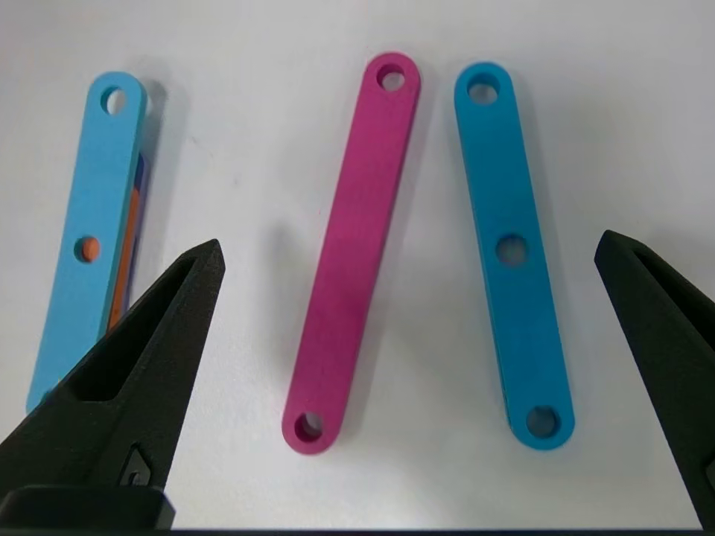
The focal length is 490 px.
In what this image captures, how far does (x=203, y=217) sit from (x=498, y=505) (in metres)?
0.132

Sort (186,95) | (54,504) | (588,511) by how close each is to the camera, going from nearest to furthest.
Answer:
(54,504), (588,511), (186,95)

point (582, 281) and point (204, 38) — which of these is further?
point (204, 38)

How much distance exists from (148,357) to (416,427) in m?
0.090

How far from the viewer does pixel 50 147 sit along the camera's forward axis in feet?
0.588

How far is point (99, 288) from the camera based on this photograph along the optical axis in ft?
0.518

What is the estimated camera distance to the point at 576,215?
0.147 metres

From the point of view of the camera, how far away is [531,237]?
14.1 cm

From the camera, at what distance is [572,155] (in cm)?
14.9

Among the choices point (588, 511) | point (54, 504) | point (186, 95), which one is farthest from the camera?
point (186, 95)

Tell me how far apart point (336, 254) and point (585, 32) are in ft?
0.346

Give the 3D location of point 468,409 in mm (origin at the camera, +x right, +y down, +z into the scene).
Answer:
(34, 43, 147)

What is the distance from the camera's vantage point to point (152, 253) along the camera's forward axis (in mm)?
169

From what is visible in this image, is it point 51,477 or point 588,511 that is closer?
point 51,477

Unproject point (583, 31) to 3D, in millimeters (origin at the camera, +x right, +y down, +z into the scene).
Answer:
(72, -75, 152)

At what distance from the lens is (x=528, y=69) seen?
153 mm

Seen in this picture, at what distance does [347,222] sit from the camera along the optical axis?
0.151m

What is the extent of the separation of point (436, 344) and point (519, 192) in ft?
0.172

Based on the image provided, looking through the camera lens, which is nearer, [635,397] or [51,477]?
[51,477]

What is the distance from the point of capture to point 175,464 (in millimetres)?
161

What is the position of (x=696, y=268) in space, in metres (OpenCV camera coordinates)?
(0.100, 0.000, 0.140)

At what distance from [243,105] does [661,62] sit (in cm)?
13.5
